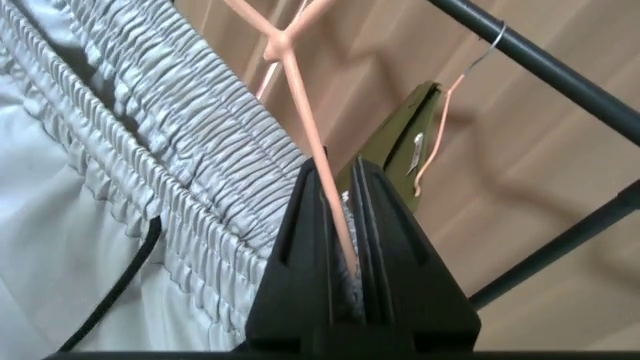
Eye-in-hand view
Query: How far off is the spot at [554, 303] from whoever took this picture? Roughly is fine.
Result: 577 mm
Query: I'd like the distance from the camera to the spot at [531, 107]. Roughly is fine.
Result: 451 mm
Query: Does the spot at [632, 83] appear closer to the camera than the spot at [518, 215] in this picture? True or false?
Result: true
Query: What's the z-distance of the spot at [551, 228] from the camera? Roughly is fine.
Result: 517 mm
